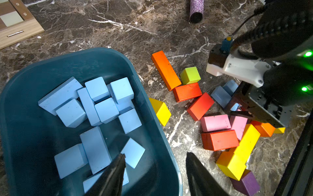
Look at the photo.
### Test item: indicate whether the teal tray near (x=33, y=84) is located left or right of the gripper.
left

### Give the depth of the teal tray near (x=33, y=84) relative to the camera. [centimeters]
15.7

### The teal tray near (x=33, y=84): how far above or below the gripper axis, as the wrist camera sees it? [centimeters]
up by 2.9

